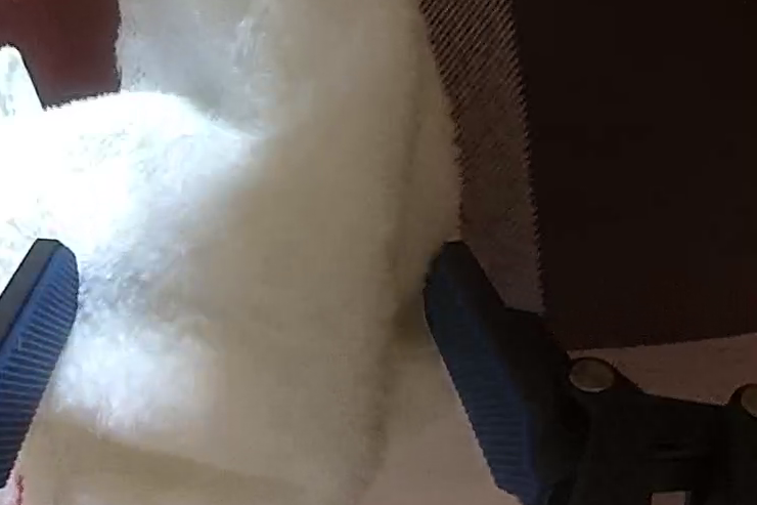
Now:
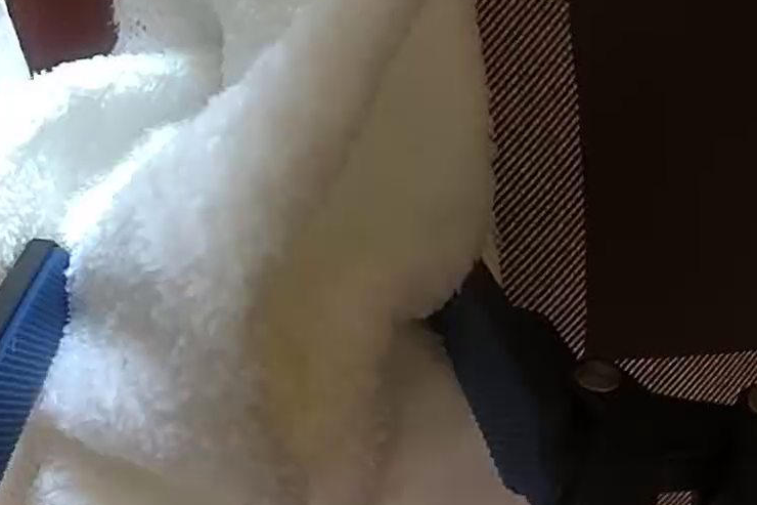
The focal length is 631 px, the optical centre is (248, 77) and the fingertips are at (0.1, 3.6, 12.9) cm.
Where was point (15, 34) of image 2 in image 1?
[31, 82]
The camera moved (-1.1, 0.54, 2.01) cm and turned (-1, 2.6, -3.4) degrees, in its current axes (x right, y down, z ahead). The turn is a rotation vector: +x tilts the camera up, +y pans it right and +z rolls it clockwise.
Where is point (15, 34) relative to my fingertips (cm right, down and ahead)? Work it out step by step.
Match in image 1: (31, 82)
Lens distortion: too large to triangulate
Depth by eye ~ 14.6 cm
Right of the camera ~ -5.7 cm
Down from the camera ~ -1.1 cm
From the fingertips = (right, down, depth) - fingertips = (-5.7, -1.1, 14.6) - (0.1, 3.6, 12.9) = (-5.8, -4.7, 1.7) cm
Between the fingers? no
